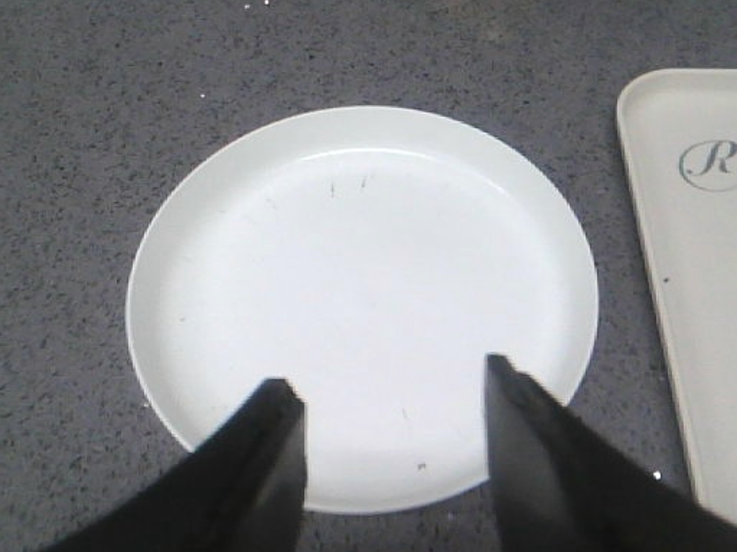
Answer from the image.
<question>How far from the point at (440, 88) is the point at (574, 105)? Give it in centimetres. No need to be exact.</question>
<answer>~7 centimeters.</answer>
<question>Estimate the real-world distance between the point at (602, 186) and the point at (118, 133). Give it in centimetres. No need to be exact.</question>
<answer>~24 centimeters.</answer>
<question>between the point at (196, 375) and the point at (217, 25) which is further from camera</question>
<answer>The point at (217, 25).</answer>
